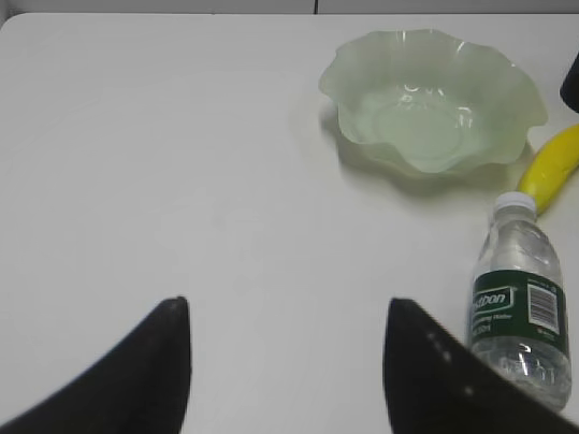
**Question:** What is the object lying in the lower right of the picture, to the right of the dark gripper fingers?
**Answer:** A clear plastic bottle

**Question:** Give me the depth of the surface at [518, 173]. (in cm) Answer in JSON.
**Answer:** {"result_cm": 51}

**Question:** Estimate the extra distance from the camera to the surface at [194, 54] compared with the bottle near [521, 294]. (in cm) Answer in JSON.
**Answer:** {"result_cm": 26}

**Question:** Let me check the distance from the bottle near [521, 294] to the surface at [174, 421]. (in cm) Answer in JSON.
**Answer:** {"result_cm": 30}

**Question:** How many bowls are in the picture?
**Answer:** There is one bowl.

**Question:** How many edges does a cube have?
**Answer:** Twelve

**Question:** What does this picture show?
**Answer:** A white surface with a pale green wavy-edged bowl, a clear plastic bottle with a green label and a yellow object on the right, seen above two dark gripper fingers.

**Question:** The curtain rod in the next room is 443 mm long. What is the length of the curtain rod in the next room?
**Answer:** 443 mm

